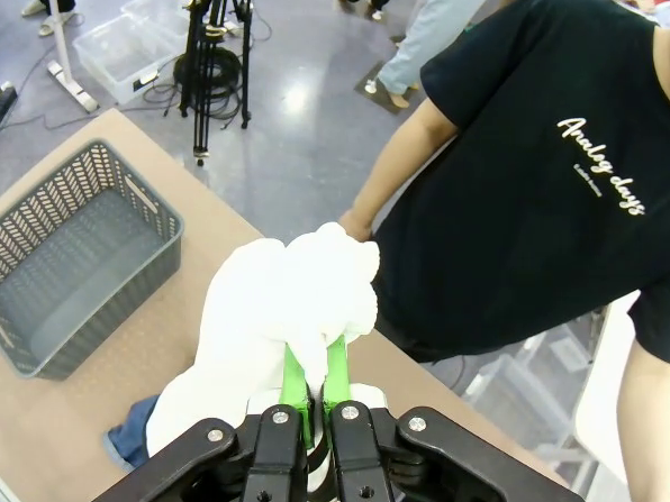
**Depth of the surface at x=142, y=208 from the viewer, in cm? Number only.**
59

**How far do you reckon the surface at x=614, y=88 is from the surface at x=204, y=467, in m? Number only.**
0.46

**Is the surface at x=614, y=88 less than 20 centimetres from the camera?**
No.

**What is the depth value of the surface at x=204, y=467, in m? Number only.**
0.08

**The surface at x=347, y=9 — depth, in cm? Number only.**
249

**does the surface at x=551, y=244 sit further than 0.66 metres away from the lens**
No.

